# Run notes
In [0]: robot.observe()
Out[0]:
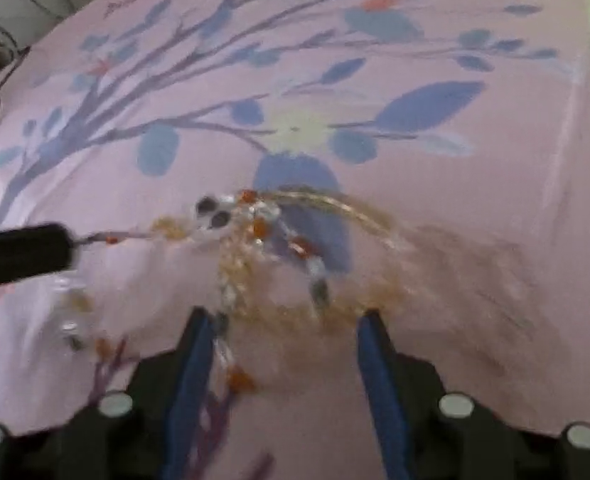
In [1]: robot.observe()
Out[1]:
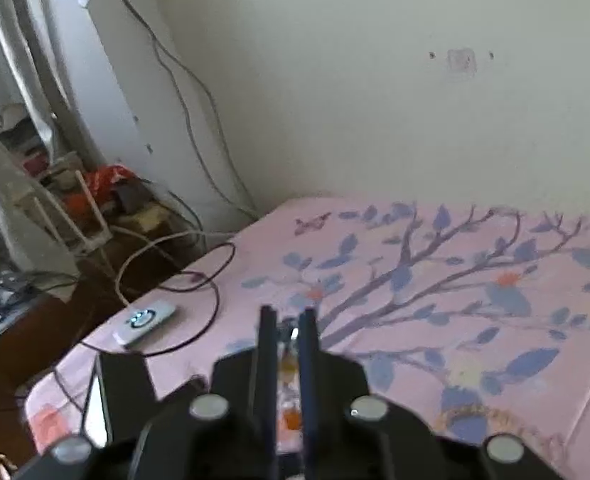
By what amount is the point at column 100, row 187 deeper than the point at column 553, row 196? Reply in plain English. Around 43.2 centimetres deeper.
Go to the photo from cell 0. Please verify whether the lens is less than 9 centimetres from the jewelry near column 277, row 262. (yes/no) No
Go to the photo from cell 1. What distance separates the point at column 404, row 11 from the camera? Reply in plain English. Roughly 46.9 centimetres.
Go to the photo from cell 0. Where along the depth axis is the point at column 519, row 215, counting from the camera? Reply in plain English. About 13.9 centimetres.
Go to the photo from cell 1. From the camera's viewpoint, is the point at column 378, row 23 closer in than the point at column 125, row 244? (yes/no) Yes
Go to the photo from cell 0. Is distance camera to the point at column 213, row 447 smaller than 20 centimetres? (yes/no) Yes
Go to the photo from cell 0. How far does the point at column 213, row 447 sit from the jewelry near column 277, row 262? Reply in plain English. Approximately 6.9 centimetres.
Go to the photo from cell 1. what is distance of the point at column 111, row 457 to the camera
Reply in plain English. The camera is 7.1 centimetres from the point at column 111, row 457.
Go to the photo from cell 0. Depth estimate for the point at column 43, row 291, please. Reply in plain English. Roughly 18.8 centimetres from the viewpoint.
